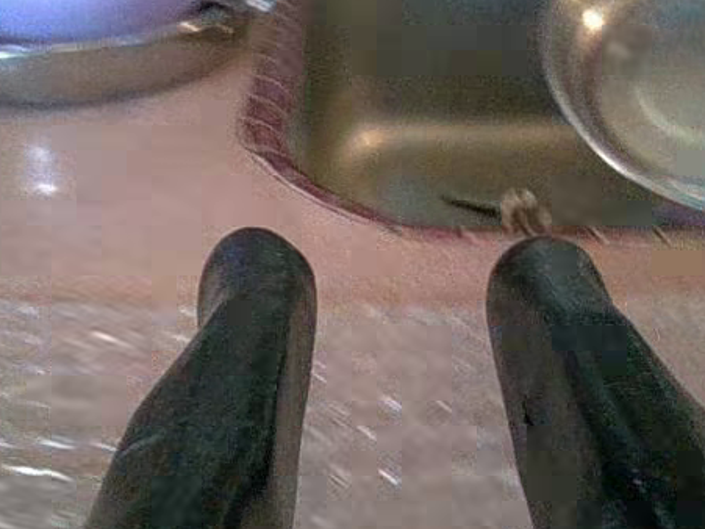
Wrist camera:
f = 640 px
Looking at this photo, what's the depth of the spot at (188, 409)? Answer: Somewhere near 6 centimetres.
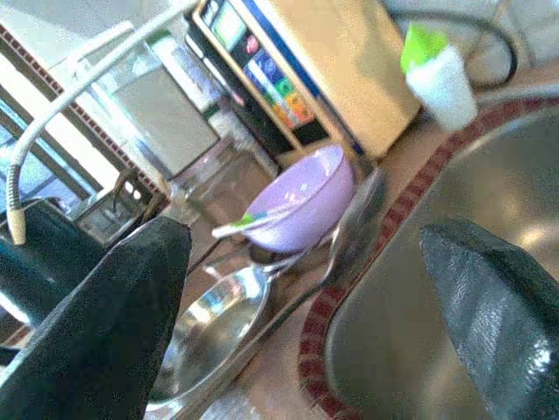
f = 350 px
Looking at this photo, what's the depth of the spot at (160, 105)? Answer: Somewhere near 49 centimetres.
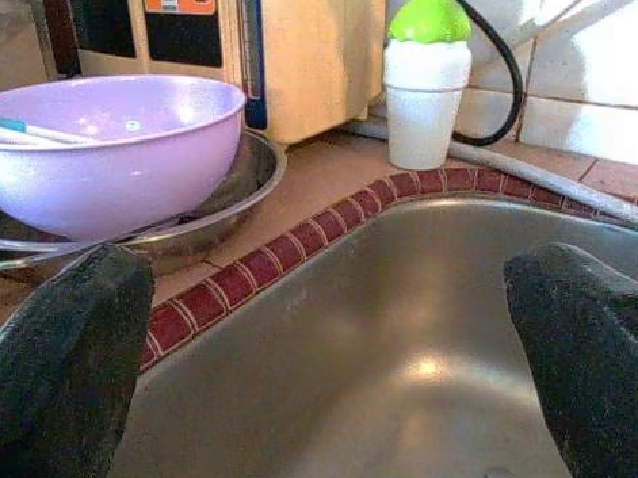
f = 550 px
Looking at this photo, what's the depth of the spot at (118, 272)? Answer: Somewhere near 8 centimetres.
